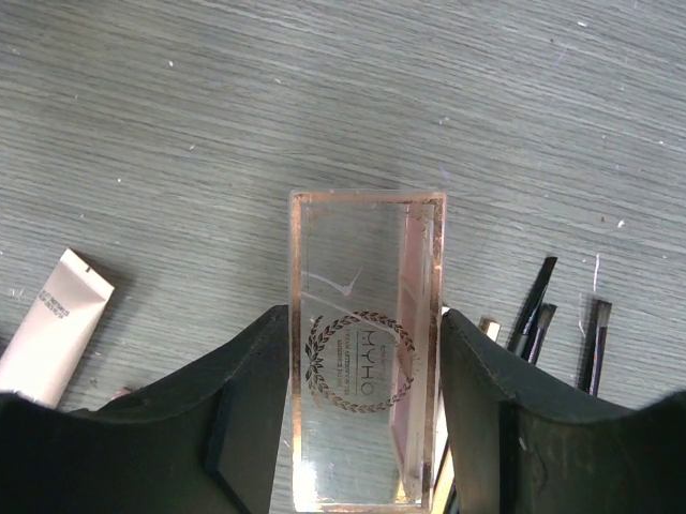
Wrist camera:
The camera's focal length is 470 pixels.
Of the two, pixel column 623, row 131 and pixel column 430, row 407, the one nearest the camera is pixel column 430, row 407.
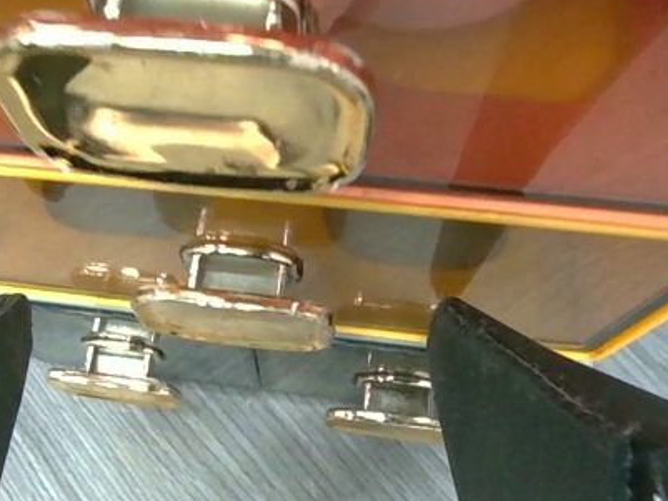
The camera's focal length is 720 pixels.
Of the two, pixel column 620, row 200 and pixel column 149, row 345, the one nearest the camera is pixel column 620, row 200.
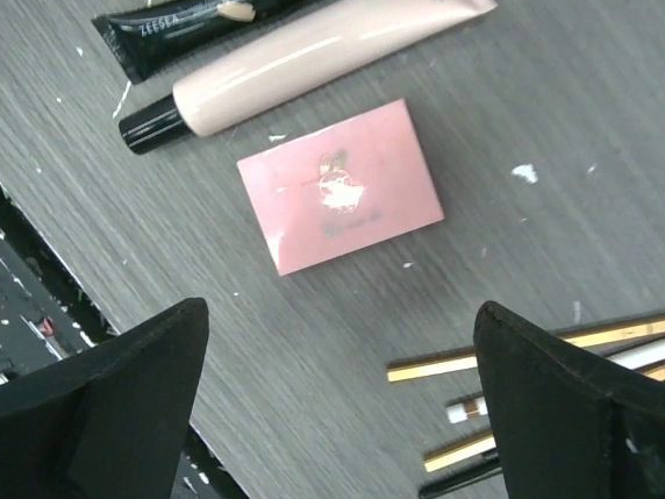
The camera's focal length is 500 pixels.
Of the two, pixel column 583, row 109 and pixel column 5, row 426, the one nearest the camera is pixel column 5, row 426.
